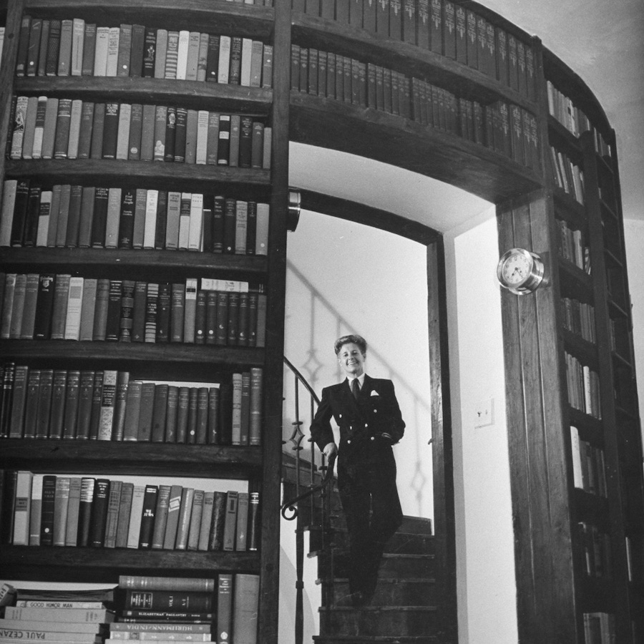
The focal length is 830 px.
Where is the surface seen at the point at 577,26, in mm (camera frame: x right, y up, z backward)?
(1058, 1224, -3426)

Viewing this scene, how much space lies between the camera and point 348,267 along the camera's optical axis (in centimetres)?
408

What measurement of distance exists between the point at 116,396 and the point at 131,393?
42 millimetres

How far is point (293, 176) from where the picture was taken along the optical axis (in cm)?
364

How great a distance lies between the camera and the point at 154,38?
260cm

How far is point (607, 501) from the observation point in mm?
3320

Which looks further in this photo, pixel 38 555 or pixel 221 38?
pixel 221 38

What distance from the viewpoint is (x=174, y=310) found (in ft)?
7.91

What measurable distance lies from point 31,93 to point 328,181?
1.44m

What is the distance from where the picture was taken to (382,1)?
2.88 m

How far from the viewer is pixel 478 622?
336 cm

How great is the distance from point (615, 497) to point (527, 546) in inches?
19.0

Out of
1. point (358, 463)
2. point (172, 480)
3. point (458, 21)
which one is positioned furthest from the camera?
point (358, 463)

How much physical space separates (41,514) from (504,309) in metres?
1.98

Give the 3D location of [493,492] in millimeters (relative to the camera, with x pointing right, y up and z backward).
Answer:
(696, -693, -3363)

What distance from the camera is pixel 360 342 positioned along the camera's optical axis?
3.98 meters

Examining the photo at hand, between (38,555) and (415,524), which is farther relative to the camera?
(415,524)

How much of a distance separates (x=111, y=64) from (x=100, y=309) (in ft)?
2.55

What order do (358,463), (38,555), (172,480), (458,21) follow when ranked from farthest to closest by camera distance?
(358,463) → (458,21) → (172,480) → (38,555)

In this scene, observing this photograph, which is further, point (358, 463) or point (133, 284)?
point (358, 463)

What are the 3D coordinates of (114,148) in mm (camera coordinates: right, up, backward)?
(-623, 520, -2482)

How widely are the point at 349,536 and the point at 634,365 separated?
1521 millimetres

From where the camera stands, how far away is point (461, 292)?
3.77 meters
